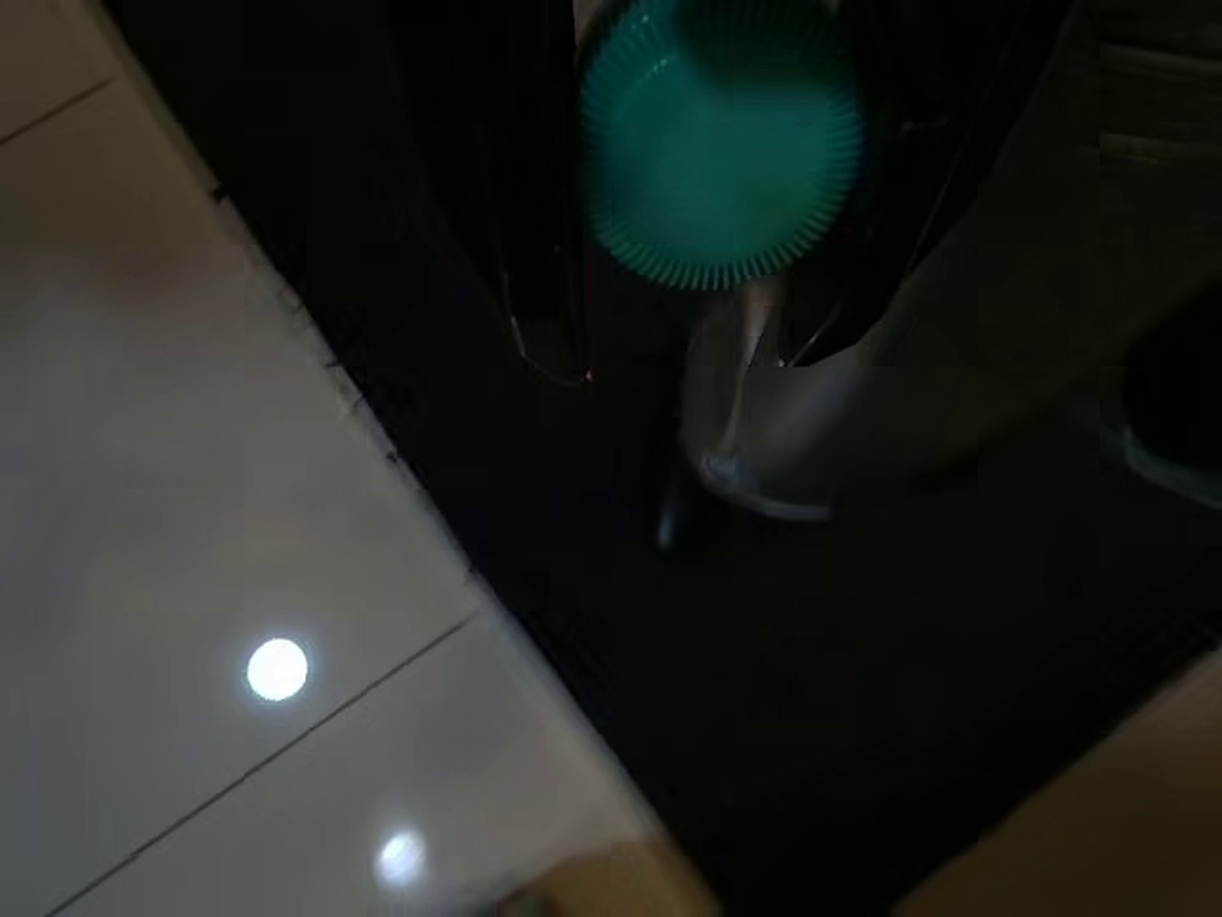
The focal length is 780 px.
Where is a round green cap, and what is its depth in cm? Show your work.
Position in the image: (722, 163)
Edges: (577, 145), (865, 145)
Apparent size = 865 − 577 = 288 px
Physical size ≈ 2.9 cm
Depth = focal length × physical size / apparent size = 780 × 2.9 / 288 = 7.9 cm
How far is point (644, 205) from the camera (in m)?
0.083
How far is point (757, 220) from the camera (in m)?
0.084
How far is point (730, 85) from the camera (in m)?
0.075
